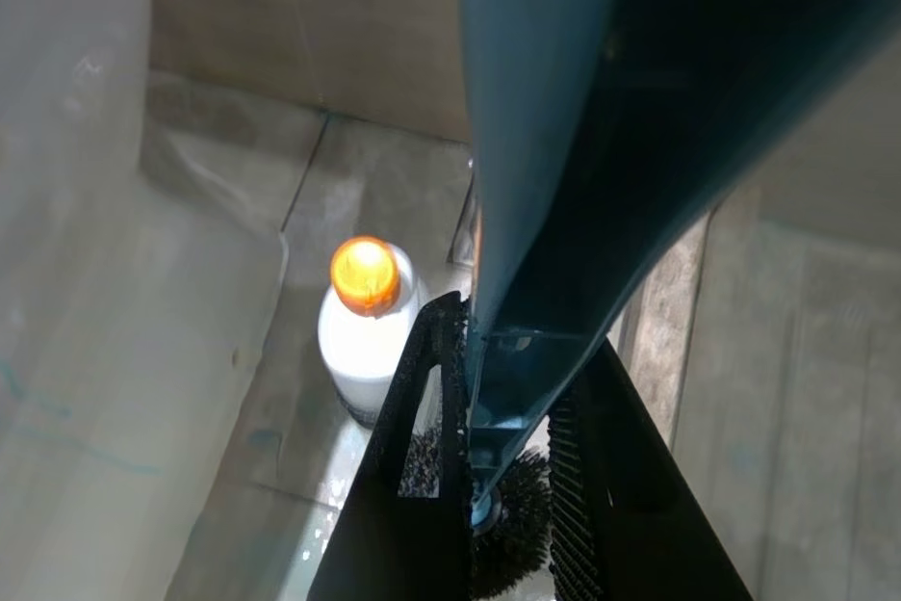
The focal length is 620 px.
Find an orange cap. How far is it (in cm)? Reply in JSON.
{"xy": [362, 266], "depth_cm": 28.8}
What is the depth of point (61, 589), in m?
0.36
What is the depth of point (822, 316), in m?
0.56
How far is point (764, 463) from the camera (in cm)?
51.5
